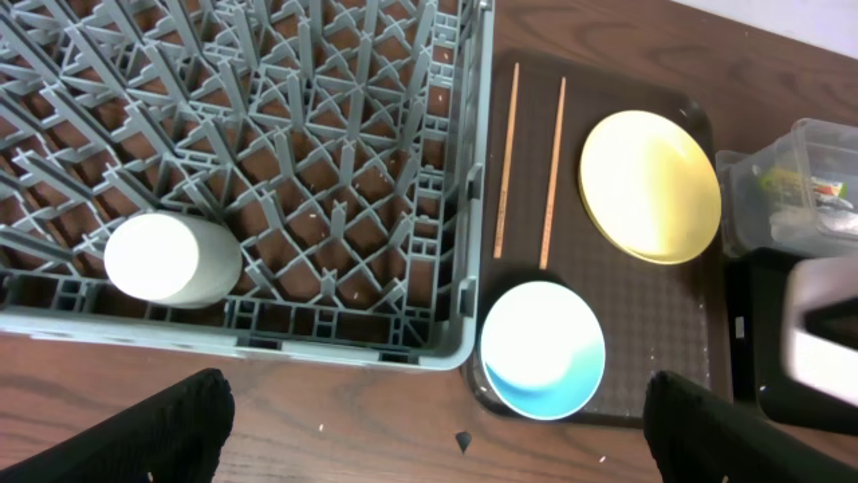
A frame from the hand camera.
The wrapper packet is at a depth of 43.6 centimetres.
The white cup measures 6.1 centimetres across.
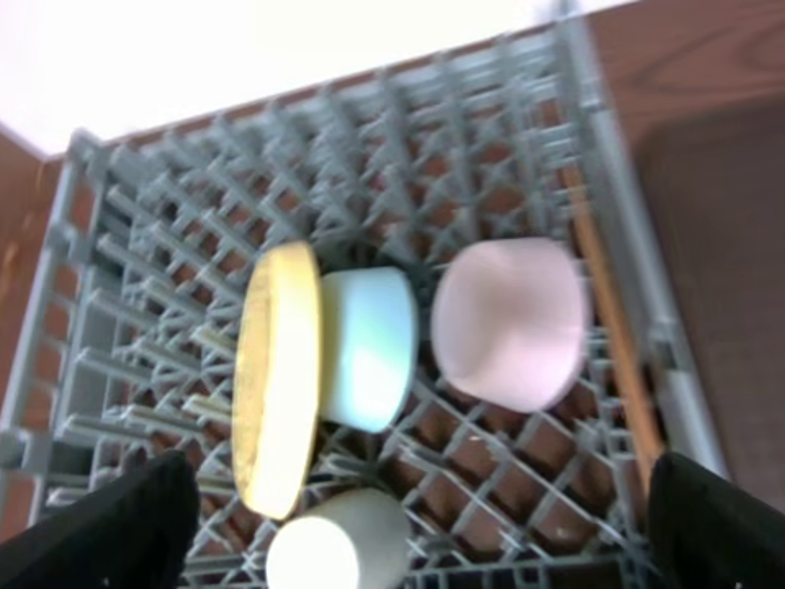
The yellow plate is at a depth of 28.5 centimetres.
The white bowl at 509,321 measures 10.2 centimetres across.
